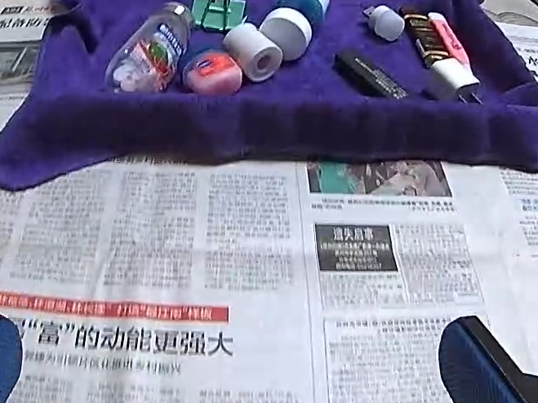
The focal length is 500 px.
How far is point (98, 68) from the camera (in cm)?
33.7
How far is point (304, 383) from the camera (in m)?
0.21
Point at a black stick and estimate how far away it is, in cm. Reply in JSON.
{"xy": [371, 76], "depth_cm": 33.0}
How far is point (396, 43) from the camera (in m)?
0.38
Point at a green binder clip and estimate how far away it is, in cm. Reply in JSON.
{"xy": [220, 8], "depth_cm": 37.3}
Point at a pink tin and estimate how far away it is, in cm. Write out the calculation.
Pixel: (212, 73)
Endpoints: (184, 73), (242, 73)
Size in the image = 242 − 184 = 58 px
Actual size ≈ 3.7 cm
Depth = focal length × actual size / size in the image = 500 × 3.7 / 58 = 31.9 cm
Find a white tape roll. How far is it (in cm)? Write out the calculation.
Pixel: (253, 51)
Endpoints: (236, 27), (272, 74)
Size in the image = √((272 − 236)² + (74 − 27)²) = 59 px
Actual size ≈ 4.0 cm
Depth = focal length × actual size / size in the image = 500 × 4.0 / 59 = 33.9 cm
